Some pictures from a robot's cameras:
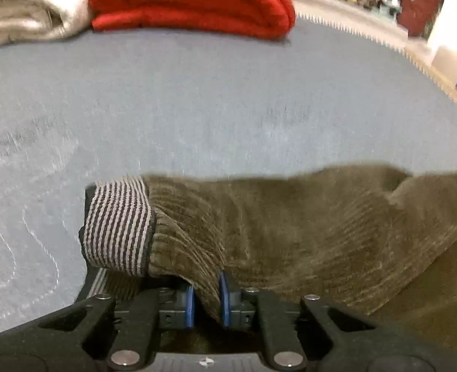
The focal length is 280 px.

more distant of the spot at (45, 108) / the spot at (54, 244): spot at (45, 108)
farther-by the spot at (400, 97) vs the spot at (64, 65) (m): 0.160
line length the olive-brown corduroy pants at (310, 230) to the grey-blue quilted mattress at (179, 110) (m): 0.261
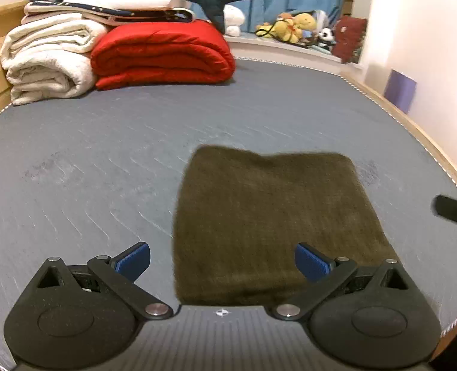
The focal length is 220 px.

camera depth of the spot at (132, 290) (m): 0.066
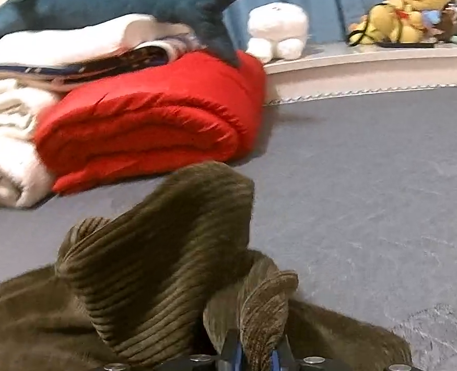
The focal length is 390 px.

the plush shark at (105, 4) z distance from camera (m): 0.978
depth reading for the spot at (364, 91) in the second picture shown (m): 0.988
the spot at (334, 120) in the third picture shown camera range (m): 0.984
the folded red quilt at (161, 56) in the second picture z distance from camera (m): 0.646
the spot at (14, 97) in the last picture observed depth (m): 0.958
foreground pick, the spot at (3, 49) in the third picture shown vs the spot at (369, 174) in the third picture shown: spot at (369, 174) in the third picture shown
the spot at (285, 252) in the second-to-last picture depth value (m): 0.250
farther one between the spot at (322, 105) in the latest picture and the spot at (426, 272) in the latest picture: spot at (322, 105) in the latest picture
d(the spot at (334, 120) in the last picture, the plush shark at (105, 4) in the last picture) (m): 0.707
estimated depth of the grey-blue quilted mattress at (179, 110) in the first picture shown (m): 0.376
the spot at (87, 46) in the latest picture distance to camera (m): 0.913
